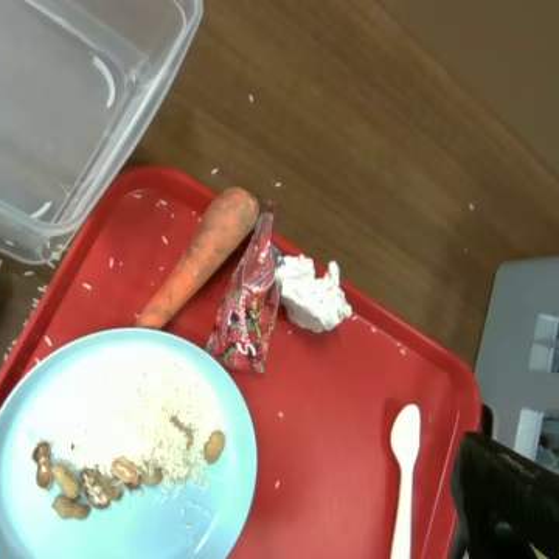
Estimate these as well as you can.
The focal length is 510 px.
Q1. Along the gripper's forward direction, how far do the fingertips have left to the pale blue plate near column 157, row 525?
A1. Approximately 16.5 cm.

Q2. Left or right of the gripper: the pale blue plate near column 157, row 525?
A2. Left, judging by the image.

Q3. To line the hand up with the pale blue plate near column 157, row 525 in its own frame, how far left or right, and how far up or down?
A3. It's 3.7 cm left and 23.0 cm down in the gripper's frame.

